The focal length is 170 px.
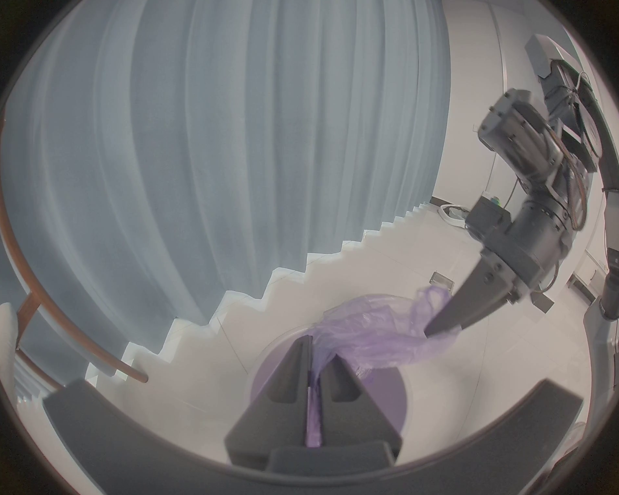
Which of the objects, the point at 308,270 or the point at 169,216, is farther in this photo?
the point at 308,270

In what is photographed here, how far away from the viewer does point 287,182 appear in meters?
0.476

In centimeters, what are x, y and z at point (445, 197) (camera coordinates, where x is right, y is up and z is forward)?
(143.3, 53.4, 144.0)

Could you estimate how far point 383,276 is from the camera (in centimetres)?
74.5

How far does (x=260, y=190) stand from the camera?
0.448m

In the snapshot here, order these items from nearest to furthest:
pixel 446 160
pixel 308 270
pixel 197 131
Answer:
1. pixel 197 131
2. pixel 308 270
3. pixel 446 160

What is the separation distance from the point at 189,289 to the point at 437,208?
6.883 ft

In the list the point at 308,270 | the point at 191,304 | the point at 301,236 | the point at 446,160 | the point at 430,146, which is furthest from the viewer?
the point at 446,160

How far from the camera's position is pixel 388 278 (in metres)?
0.735

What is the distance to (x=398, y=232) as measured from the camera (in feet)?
3.513

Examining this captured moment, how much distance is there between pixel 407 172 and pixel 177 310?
1329 mm

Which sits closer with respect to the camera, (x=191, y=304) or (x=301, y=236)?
(x=191, y=304)

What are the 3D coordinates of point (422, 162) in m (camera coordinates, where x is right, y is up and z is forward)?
(0.831, 0.628, 1.016)

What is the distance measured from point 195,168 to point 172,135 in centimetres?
9.0

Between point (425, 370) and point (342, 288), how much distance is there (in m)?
0.425

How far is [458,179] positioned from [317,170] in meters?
1.661

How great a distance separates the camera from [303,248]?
1.991ft

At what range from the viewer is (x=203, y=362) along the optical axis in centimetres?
37.5

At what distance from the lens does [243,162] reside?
312 mm

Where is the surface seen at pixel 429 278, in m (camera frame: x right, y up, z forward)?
(0.586, -0.150, 0.712)

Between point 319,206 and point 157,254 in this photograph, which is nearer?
point 157,254

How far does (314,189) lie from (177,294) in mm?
539

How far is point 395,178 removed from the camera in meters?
0.870
